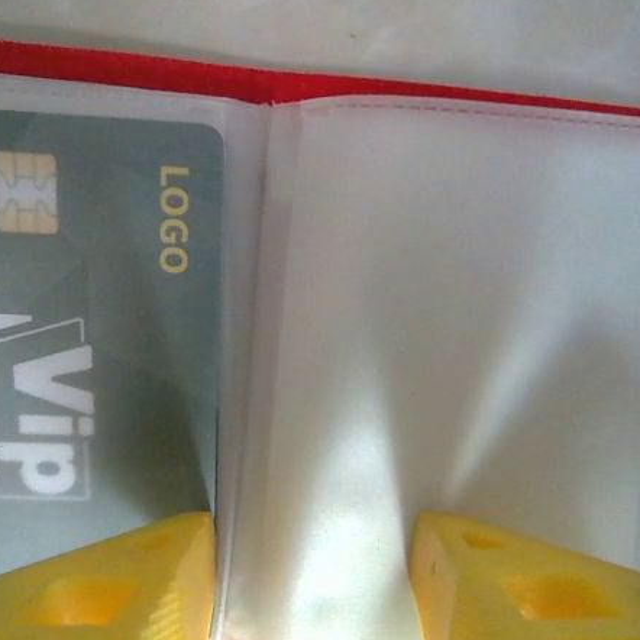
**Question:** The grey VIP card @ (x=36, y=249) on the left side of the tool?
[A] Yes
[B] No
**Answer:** A

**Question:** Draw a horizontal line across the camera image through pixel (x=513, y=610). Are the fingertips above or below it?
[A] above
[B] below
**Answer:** A

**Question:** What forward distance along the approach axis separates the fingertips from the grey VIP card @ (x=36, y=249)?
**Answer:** 0.012 meters

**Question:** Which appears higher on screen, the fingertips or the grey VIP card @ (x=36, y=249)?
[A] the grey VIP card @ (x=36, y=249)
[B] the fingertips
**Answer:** A

